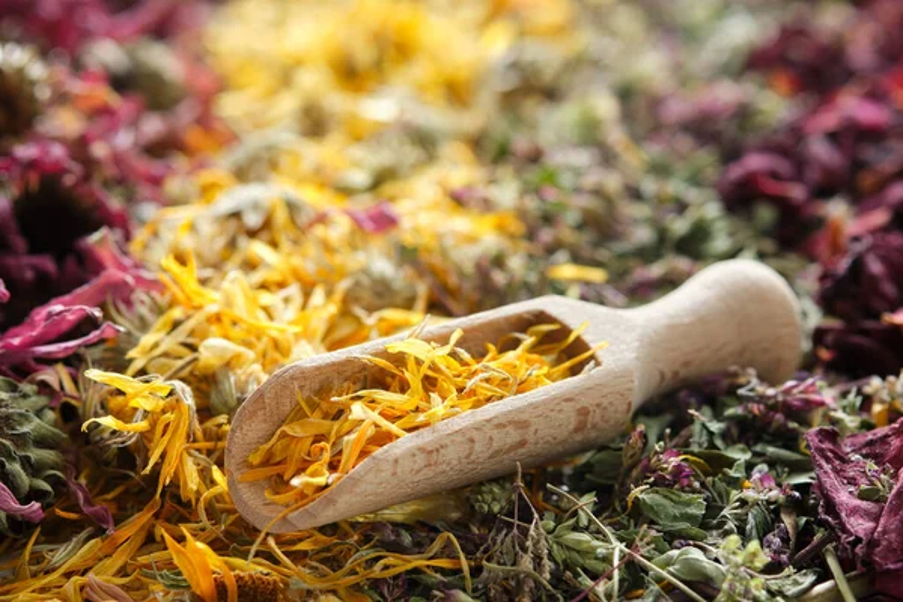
Q1. Out of the wooden scoop and the point at (238, 208), which is closer in?
A1. the wooden scoop

Q2. Find the distance between the scoop handle and the camera. Report lengths in inches. Roughly is fine.
A2. 9 in

Q3. Looking at this photo, what's the depth of the point at (658, 223)? Report lengths in inches. Roughly is fine.
A3. 11 in

